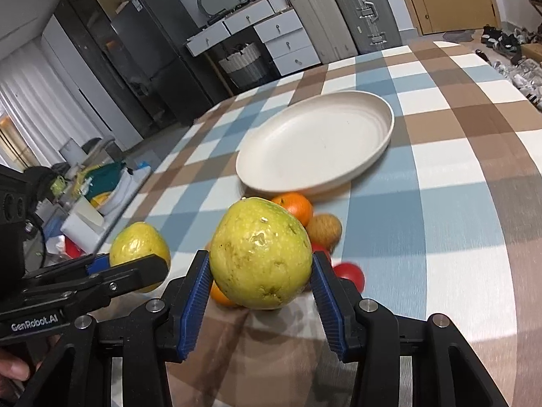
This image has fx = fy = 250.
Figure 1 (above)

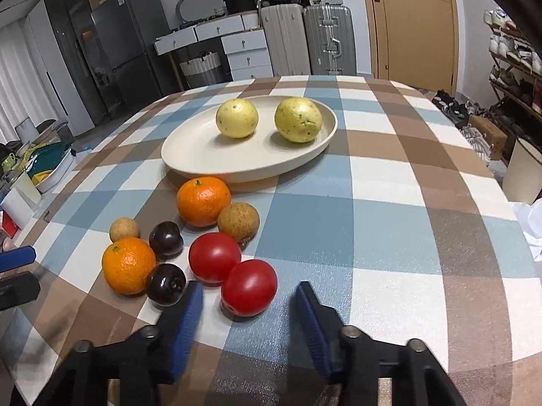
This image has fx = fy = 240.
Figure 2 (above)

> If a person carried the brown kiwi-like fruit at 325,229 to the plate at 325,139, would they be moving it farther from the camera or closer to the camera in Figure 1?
Farther
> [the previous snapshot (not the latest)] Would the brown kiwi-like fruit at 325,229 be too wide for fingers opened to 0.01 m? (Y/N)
Y
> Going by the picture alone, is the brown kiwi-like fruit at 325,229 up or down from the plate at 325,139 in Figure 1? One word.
Down
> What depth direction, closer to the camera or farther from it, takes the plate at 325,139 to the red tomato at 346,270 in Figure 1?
Closer
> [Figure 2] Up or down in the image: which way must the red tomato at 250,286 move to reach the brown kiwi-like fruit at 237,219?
Up
